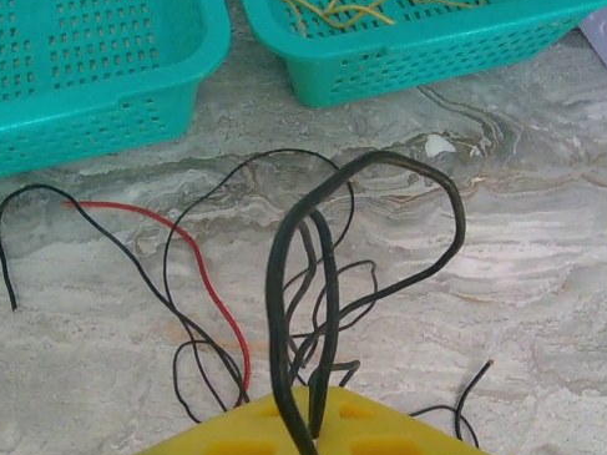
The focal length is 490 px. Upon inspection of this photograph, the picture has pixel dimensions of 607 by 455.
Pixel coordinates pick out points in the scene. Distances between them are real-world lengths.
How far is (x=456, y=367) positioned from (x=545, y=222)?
0.12m

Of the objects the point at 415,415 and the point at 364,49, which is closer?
the point at 364,49

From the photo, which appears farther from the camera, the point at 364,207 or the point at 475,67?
the point at 475,67

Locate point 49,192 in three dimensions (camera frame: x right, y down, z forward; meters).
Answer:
(-0.171, -0.023, 0.327)

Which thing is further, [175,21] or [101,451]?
[175,21]

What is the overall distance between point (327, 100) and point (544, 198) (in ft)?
0.55

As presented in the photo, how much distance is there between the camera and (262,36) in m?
0.25

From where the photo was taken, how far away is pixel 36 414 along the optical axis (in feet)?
0.91

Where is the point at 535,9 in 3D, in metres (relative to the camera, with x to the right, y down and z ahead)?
(0.126, -0.118, 0.264)

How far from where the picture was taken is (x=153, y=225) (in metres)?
0.32

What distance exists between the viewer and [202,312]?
0.30 m

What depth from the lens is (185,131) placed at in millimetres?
337

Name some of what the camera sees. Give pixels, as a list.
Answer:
- black cable [272, 307]

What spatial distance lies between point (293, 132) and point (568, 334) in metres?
0.23

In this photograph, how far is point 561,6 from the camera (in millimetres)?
266

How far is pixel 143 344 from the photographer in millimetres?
294

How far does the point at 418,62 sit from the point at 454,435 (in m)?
0.23

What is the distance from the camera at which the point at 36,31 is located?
1.213 feet
